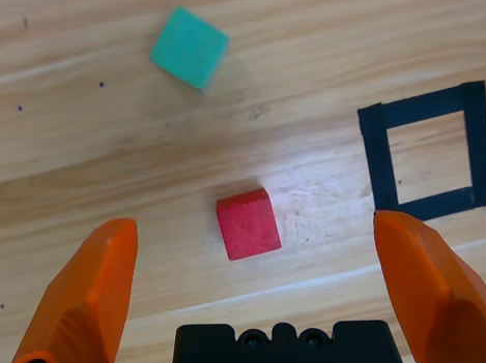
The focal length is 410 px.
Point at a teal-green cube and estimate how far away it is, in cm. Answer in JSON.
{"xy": [189, 49], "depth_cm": 27.1}
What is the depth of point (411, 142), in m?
0.327
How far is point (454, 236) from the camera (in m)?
0.342
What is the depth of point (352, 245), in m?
0.343
